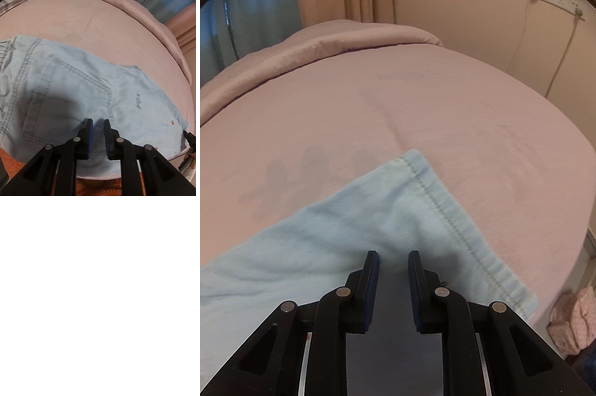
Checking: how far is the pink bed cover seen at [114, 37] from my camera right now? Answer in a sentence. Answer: The estimated depth of the pink bed cover seen at [114, 37] from the camera is 8.1 inches.
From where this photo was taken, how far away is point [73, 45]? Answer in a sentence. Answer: The camera is separated from point [73, 45] by 5.8 inches.
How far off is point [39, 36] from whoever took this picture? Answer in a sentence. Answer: The distance from the camera to point [39, 36] comes out to 4.9 inches.
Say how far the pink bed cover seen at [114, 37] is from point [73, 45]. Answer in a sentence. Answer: The pink bed cover seen at [114, 37] and point [73, 45] sit about 4.9 inches from each other.
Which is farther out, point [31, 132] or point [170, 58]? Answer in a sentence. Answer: Comparing point [170, 58] and point [31, 132], the more distant object is point [170, 58].
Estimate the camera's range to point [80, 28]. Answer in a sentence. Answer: Judging by eye, point [80, 28] is 6.7 inches from the camera.
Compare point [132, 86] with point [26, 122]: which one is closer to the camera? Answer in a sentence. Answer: Between point [132, 86] and point [26, 122], the lens is nearest to point [26, 122].
